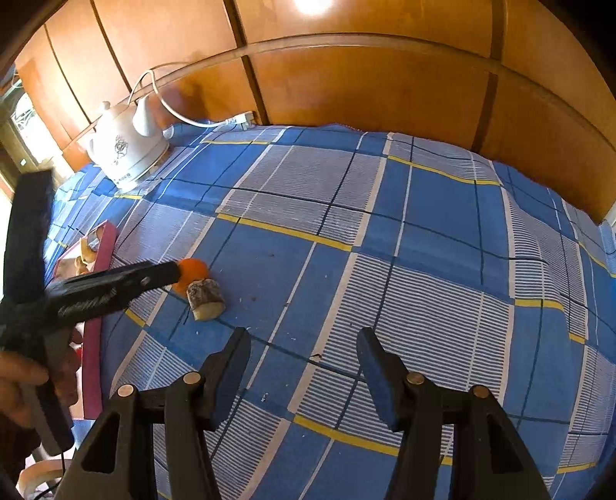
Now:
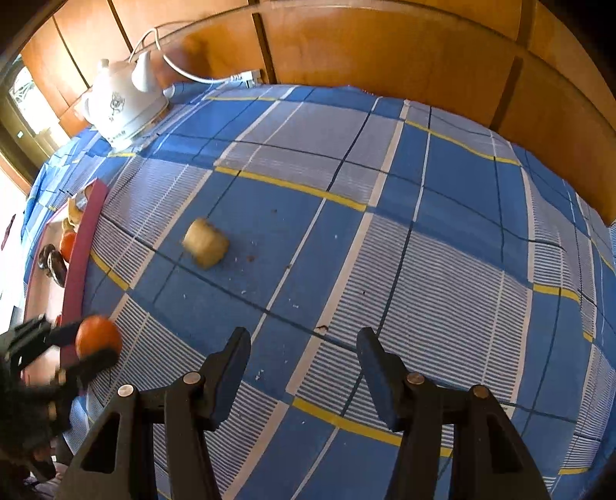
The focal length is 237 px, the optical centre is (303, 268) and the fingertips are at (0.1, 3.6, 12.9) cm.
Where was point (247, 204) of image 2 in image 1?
[248, 249]
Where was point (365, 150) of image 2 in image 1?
[350, 192]
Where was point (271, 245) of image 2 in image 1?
[270, 286]
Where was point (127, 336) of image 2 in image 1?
[146, 367]
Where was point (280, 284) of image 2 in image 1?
[279, 320]
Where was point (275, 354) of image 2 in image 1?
[277, 379]
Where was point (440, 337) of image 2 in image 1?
[423, 359]
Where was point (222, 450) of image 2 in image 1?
[233, 462]
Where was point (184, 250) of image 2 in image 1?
[195, 292]
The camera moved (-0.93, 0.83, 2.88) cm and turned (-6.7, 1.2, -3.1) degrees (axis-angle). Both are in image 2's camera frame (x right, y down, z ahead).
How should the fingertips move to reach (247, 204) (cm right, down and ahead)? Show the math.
Same point in image 1: (248, 249)
Lens distortion: too large to triangulate
Estimated depth ~ 20.6 cm
Right of the camera ~ -5.0 cm
Down from the camera ~ -5.8 cm
From the fingertips = (right, down, depth) - fingertips = (-5.0, -5.8, 20.6) - (0.1, 3.6, 12.9) = (-5.1, -9.4, 7.7) cm
Would the fingertips close on that exact spot? no
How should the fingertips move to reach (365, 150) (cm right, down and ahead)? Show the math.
Same point in image 1: (350, 192)
Lens distortion: too large to triangulate
Estimated depth ~ 21.7 cm
Right of the camera ~ 6.4 cm
Down from the camera ~ -12.1 cm
From the fingertips = (right, down, depth) - fingertips = (6.4, -12.1, 21.7) - (0.1, 3.6, 12.9) = (6.3, -15.7, 8.8) cm
Would the fingertips close on that exact spot? no
